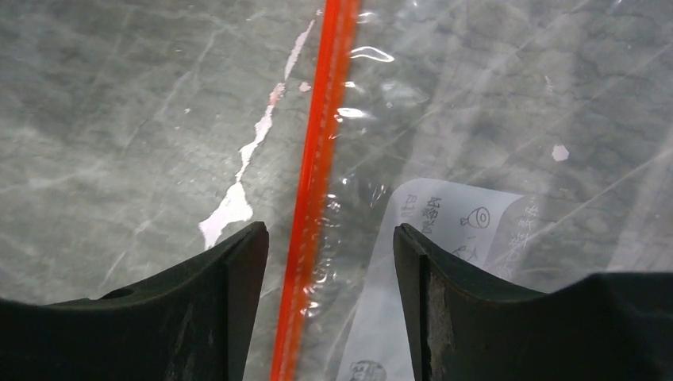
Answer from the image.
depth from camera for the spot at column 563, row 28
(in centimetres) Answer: 13.1 cm.
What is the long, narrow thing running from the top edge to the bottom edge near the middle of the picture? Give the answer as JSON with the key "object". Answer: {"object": "a red-orange strip that looks like the zip closure of a clear plastic bag"}
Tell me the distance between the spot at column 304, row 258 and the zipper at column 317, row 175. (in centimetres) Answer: 4.3 cm.
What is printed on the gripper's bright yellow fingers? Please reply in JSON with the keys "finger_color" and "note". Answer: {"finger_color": "black", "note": "The fingers are black, not bright yellow, and no printing is visible on them."}
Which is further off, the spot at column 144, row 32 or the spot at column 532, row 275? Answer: The spot at column 532, row 275.
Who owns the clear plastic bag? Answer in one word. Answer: Unknown
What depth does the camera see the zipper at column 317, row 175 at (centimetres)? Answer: 15.4 cm.
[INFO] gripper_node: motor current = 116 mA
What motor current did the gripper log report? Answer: The log reported a motor current of 116 mA.
